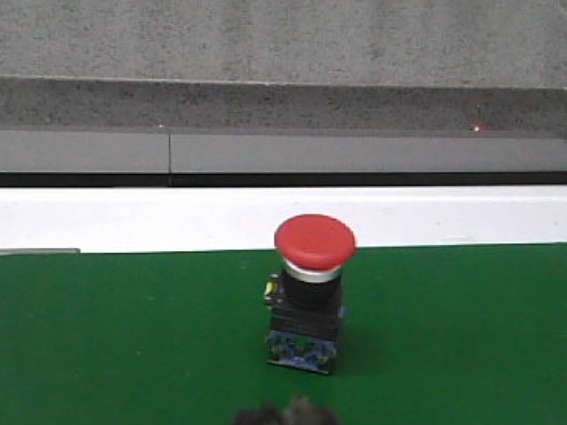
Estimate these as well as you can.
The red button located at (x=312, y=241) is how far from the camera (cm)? 35.4
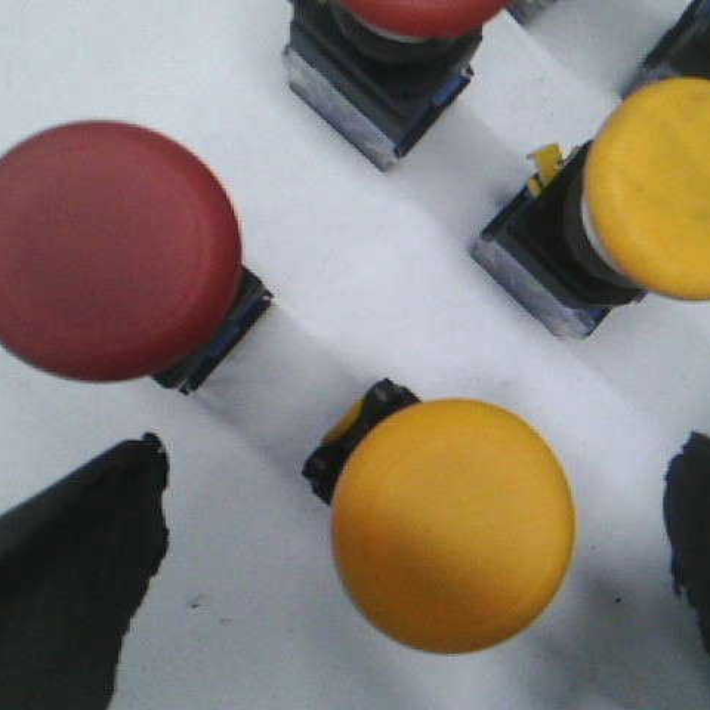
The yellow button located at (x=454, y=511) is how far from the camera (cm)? 11.0
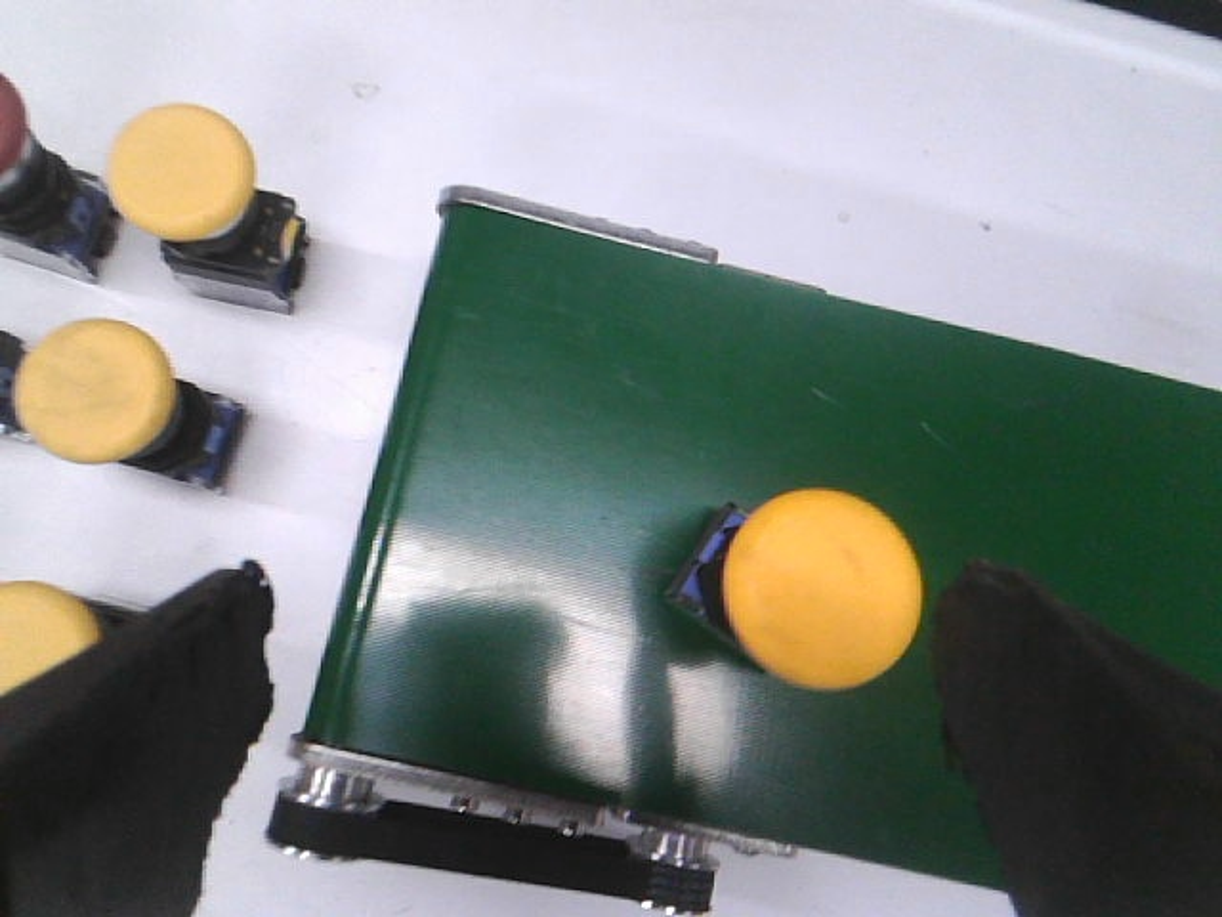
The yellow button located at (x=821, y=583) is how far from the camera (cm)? 17.7
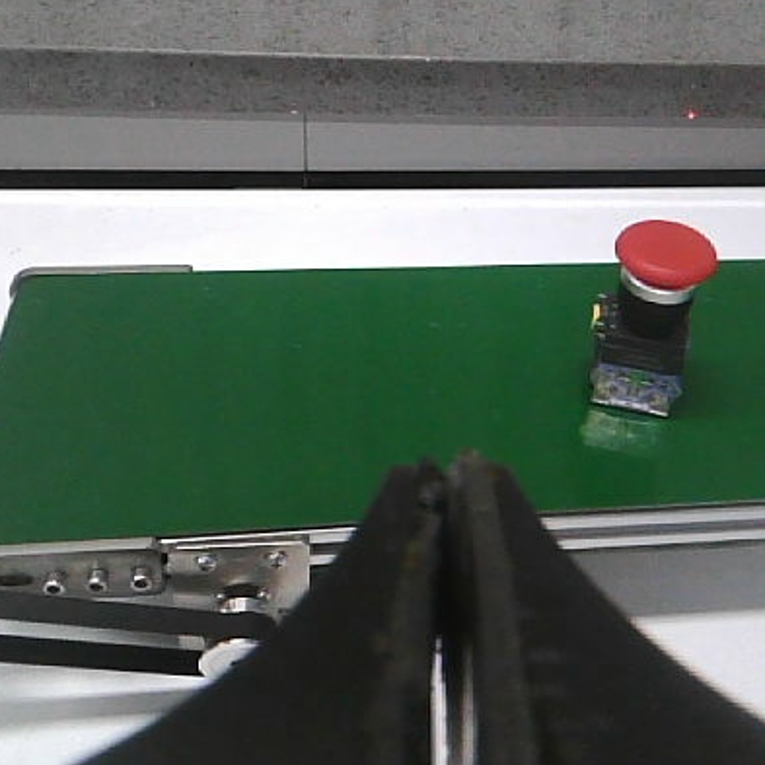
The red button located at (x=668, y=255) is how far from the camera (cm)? 36.7
